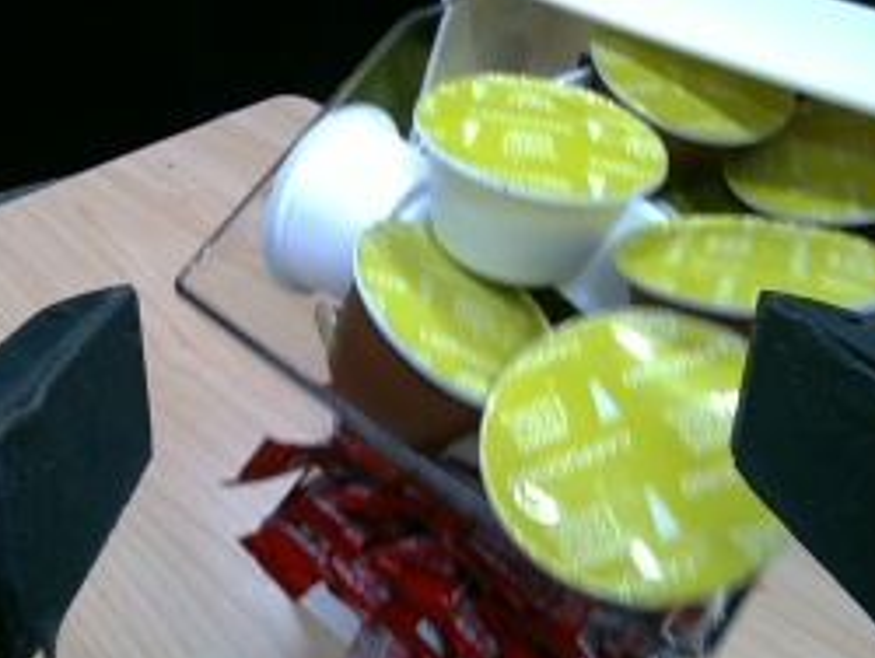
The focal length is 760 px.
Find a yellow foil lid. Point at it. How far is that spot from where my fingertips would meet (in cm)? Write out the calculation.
Where the fingertips would meet: at (436, 348), depth: about 11.2 cm
Yellow foil lid: at (628, 505), depth: about 12.1 cm
Ahead = object depth - fingertip depth = 12.1 - 11.2 = 0.9 cm
Right of the fingertips: about 3.1 cm
Down from the fingertips: about 2.6 cm
Distance = sqrt(ahead^2 + right^2 + down^2) = sqrt(0.9^2 + 3.1^2 + 2.6^2) = 4.1 cm
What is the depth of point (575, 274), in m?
0.167
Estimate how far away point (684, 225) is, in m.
0.167
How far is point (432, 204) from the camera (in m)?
0.165
